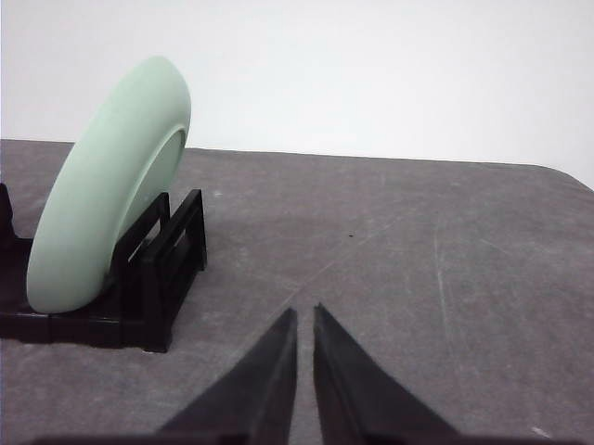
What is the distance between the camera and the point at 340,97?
0.68 metres

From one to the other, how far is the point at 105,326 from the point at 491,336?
28.8cm

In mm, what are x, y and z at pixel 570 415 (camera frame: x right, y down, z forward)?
(170, 125, 268)

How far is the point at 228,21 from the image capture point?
63.3 centimetres

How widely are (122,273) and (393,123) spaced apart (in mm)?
532

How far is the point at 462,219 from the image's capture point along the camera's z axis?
0.52 meters

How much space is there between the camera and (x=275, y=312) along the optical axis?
343 mm

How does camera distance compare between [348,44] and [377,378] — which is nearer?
[377,378]

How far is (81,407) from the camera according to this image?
255 millimetres

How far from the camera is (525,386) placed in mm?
288

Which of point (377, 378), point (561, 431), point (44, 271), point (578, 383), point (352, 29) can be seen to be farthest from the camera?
point (352, 29)

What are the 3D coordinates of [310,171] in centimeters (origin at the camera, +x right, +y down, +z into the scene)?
(0.8, -7.8, 64.4)

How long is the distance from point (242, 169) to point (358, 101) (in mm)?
220

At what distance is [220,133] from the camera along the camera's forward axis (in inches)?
27.83

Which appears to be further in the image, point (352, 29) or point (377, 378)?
point (352, 29)

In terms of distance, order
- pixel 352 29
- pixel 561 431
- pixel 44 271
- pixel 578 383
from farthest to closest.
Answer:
pixel 352 29, pixel 578 383, pixel 561 431, pixel 44 271

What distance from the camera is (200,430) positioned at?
6.7 cm

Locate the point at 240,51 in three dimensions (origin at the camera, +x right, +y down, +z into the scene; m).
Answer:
(-0.099, -0.263, 0.651)

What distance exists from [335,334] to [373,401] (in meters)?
0.03

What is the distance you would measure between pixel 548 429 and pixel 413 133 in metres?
0.53

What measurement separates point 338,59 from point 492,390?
0.53 metres

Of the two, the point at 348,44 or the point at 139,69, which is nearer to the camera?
the point at 139,69

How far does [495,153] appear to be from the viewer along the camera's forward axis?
71.7cm
